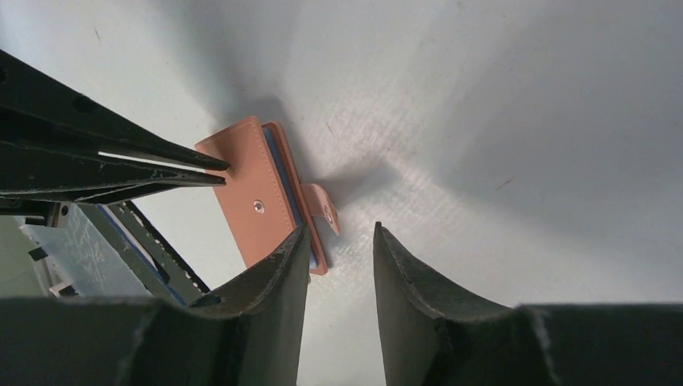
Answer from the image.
Input: How far does the card holder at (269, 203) sit from the gripper fingertips? Round it.
Output: 7 cm
